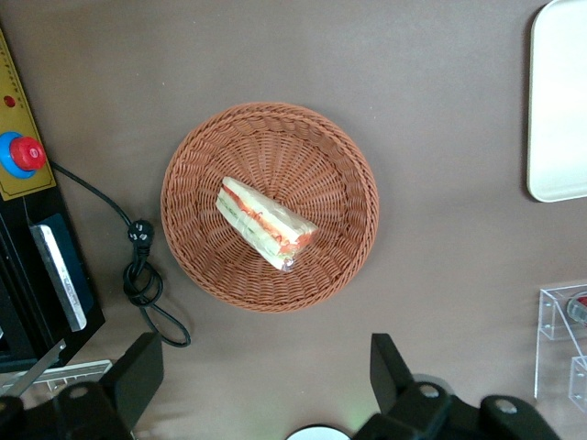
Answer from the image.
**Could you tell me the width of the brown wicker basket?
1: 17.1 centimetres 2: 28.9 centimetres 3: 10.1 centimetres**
2

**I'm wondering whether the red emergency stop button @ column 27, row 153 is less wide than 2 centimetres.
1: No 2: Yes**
1

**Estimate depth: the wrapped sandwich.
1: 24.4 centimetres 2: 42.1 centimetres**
2

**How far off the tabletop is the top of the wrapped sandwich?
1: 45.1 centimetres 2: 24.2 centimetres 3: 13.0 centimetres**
3

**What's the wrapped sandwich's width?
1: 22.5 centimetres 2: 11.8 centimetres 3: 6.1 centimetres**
3

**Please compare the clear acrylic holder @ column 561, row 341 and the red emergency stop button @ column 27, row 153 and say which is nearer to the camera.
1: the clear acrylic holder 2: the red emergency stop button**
2

